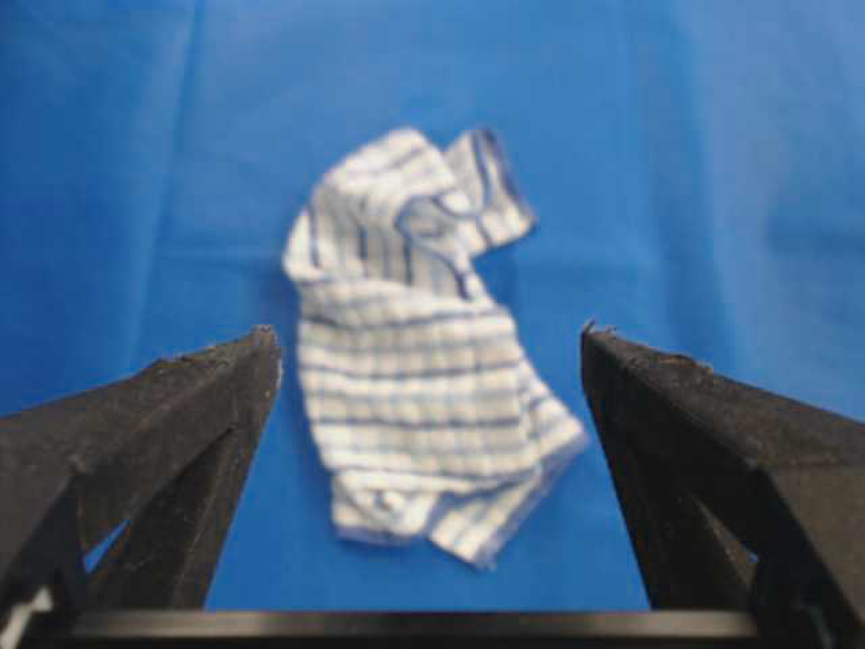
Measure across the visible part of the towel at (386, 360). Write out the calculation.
True span: about 11.0 cm
Endpoints: (300, 382), (517, 329)
Span in the image = sqrt((517 - 300)^2 + (382 - 329)^2) = 223 px
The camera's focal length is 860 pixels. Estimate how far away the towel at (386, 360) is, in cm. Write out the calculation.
Depth = focal length * true span / span in the image = 860 * 11.0 / 223 = 42.4 cm
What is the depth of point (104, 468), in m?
0.10
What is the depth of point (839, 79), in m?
0.50
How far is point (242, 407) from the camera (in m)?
0.15
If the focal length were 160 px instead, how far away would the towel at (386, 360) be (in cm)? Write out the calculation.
Depth = focal length * true span / span in the image = 160 * 11.0 / 223 = 7.9 cm
